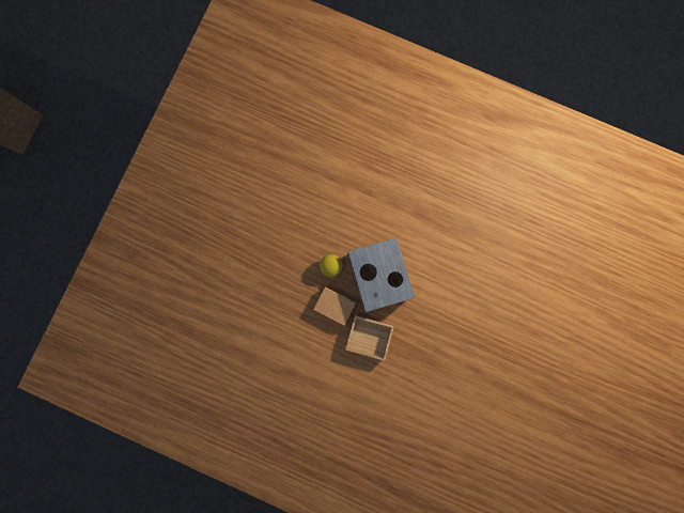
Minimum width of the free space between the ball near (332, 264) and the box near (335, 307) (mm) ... 18
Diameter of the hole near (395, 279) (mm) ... 26
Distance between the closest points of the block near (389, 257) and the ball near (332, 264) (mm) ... 14
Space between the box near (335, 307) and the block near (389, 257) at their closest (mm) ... 10
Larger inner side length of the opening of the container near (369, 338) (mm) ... 63
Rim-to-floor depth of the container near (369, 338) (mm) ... 23
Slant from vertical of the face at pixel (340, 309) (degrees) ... 90
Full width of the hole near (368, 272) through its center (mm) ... 29
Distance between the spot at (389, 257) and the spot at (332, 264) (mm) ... 97
